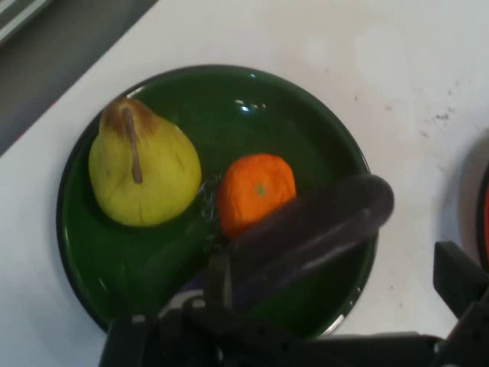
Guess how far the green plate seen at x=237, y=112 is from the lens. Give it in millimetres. 375 mm
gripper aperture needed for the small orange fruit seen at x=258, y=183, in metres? 0.057 m
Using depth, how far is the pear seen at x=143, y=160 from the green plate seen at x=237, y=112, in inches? 4.7 in
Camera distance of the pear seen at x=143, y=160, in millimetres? 277 mm
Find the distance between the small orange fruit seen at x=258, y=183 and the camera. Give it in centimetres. 30.8 cm
